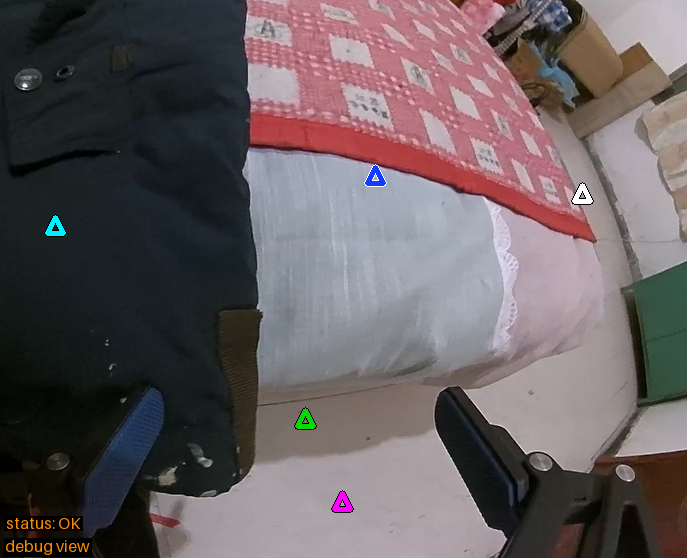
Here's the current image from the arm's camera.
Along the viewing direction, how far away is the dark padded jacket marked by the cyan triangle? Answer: Maybe 10.4 cm.
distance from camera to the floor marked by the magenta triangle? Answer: Around 61.2 cm.
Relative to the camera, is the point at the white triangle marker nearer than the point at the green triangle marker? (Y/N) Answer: N
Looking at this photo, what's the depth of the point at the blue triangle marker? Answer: Close to 23.5 cm.
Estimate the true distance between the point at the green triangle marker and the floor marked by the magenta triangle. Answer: approx 20.2 cm
